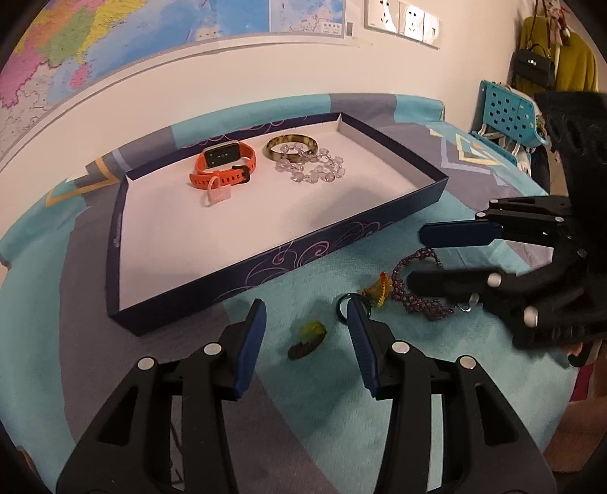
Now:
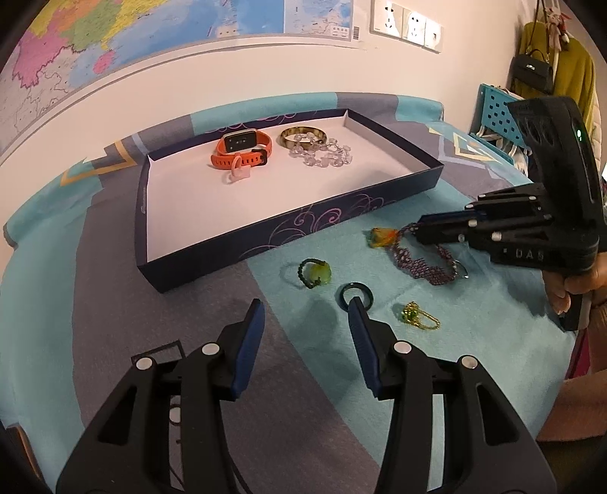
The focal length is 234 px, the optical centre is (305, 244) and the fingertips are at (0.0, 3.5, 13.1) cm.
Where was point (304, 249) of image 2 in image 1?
[286, 287]
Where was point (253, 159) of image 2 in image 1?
[235, 177]
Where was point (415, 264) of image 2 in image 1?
[410, 297]
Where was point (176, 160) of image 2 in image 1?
[156, 178]
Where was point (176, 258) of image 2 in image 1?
[149, 304]
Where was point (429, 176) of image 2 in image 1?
[432, 191]
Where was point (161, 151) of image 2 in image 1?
[141, 169]
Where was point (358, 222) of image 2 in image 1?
[350, 251]
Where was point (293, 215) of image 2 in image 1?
[272, 254]
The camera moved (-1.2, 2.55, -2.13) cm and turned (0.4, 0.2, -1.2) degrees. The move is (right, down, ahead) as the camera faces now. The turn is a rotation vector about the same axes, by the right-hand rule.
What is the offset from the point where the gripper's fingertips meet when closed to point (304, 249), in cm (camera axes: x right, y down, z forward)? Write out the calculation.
Same point in image 1: (286, 287)
Lens distortion: small
Without the rotation = (286, 287) rotated by (-0.4, -0.2, 1.2) degrees = (284, 288)
Parallax in y = 288 − 249 = 39 px
Pixels from centre = 288 − 244 = 44 px
Depth = (focal length × move down − pixels from centre × move ahead) / parallax = (234 × 2.55 − 44 × (-2.13)) / 39 = (596.7 − (-93.72)) / 39 = 690.42 / 39 = 17.7 cm
Right of the camera = (x − centre x) × depth / focal length = (304 − 305) × 17.7 / 234 = -0.1 cm
Down from the camera = (y − centre y) × depth / focal length = (249 − 244) × 17.7 / 234 = 0.4 cm
Offset = (right, down, depth) − fingertips = (-0.1, 0.4, 17.7) − (0.0, 3.5, 13.1) = (-0.1, -3.1, 4.6) cm
Is that point where the fingertips would close? no
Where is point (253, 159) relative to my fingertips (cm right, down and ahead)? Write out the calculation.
Same point in image 1: (235, 177)
Lens distortion: too large to triangulate
Estimated depth ≈ 23.2 cm
Right of the camera ≈ -5.4 cm
Down from the camera ≈ -9.0 cm
Offset = (right, down, depth) − fingertips = (-5.4, -9.0, 23.2) − (0.0, 3.5, 13.1) = (-5.4, -12.5, 10.1) cm
Is that point where the fingertips would close? no
